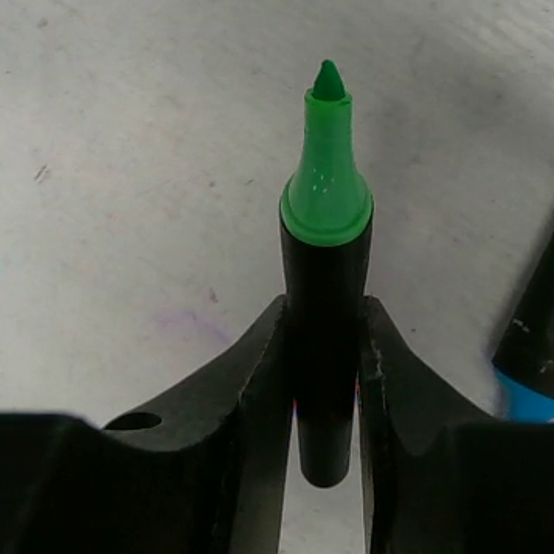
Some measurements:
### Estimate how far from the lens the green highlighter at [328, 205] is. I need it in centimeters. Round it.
10 cm

